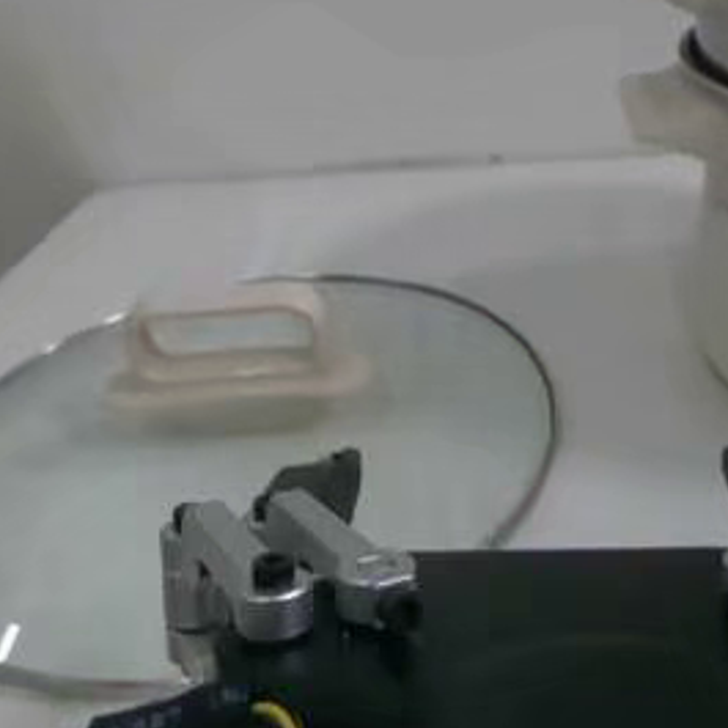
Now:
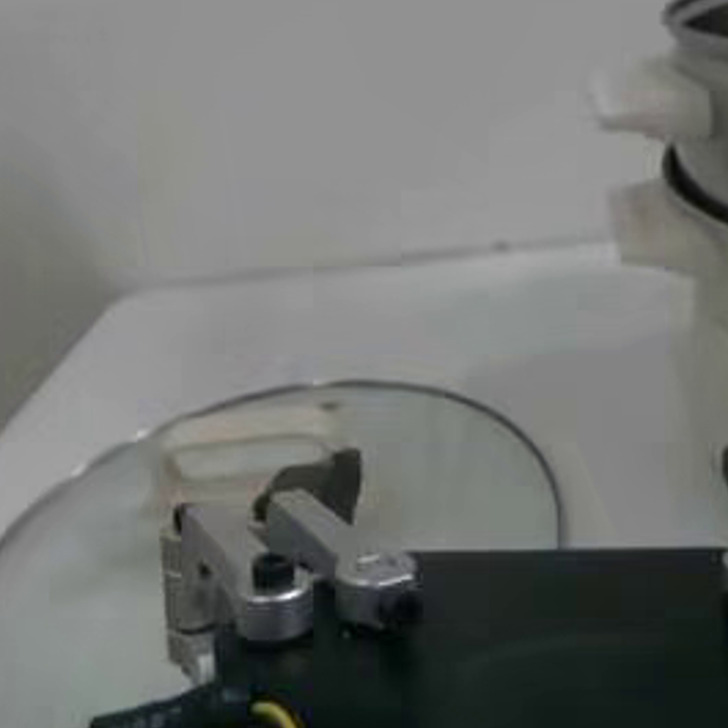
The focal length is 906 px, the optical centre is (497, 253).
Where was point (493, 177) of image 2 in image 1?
[492, 83]
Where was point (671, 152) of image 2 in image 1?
[691, 38]
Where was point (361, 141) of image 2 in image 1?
[357, 38]
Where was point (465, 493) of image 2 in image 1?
[453, 386]
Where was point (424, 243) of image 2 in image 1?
[417, 150]
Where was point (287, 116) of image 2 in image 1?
[280, 7]
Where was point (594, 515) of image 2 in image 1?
[587, 412]
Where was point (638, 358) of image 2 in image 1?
[636, 267]
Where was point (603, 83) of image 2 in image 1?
out of view
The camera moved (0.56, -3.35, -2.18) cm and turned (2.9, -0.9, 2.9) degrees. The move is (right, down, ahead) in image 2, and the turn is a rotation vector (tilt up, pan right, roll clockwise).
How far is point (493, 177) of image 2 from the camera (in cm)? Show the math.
Same point in image 1: (492, 83)
Lens distortion: small
Without the rotation = (492, 83) rotated by (-2.9, 0.9, -2.9) degrees = (499, 130)
Disparity in y = 130 - 177 = -47 px
Pixels from centre = 130 - 253 = -123 px
Depth = (focal length * move down - pixels from centre * move ahead) / disparity = (906 * (-3.35) - (-123) * (-2.18)) / (-47) = (-3035.1 - 268.14) / (-47) = -3303.24 / (-47) = 70.3 cm
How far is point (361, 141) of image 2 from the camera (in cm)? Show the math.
Same point in image 1: (357, 38)
Lens distortion: small
Without the rotation = (357, 38) rotated by (-2.9, 0.9, -2.9) degrees = (364, 93)
Disparity in y = 93 - 141 = -48 px
Pixels from centre = 93 - 253 = -160 px
Depth = (focal length * move down - pixels from centre * move ahead) / disparity = (906 * (-3.35) - (-160) * (-2.18)) / (-48) = (-3035.1 - 348.8) / (-48) = -3383.9 / (-48) = 70.5 cm
